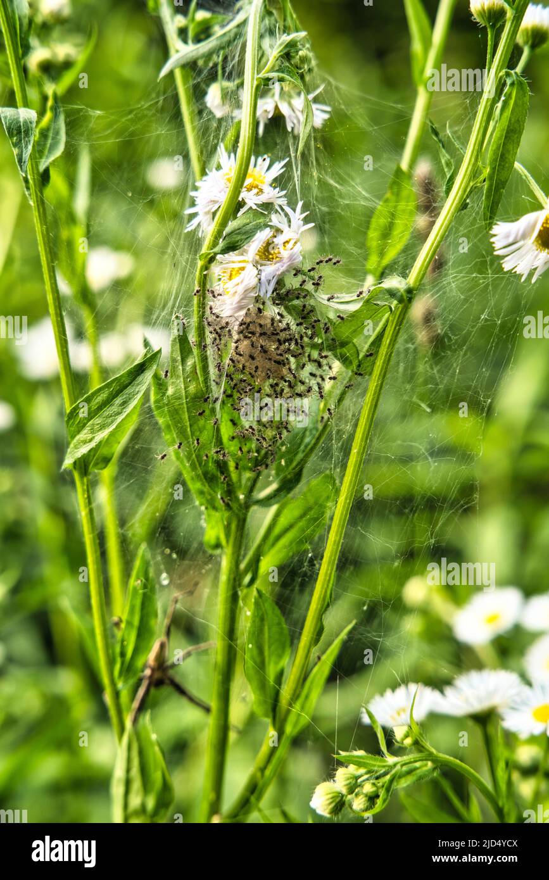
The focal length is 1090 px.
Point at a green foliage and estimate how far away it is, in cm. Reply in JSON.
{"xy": [506, 142], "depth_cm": 16.5}
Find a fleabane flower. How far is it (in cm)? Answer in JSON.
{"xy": [249, 193], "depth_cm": 16.7}
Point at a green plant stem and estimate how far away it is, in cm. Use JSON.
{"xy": [223, 669], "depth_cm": 18.9}
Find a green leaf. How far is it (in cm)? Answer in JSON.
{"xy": [187, 421], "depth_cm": 17.2}
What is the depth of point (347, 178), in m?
0.197
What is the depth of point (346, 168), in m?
0.199
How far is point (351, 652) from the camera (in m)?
0.199
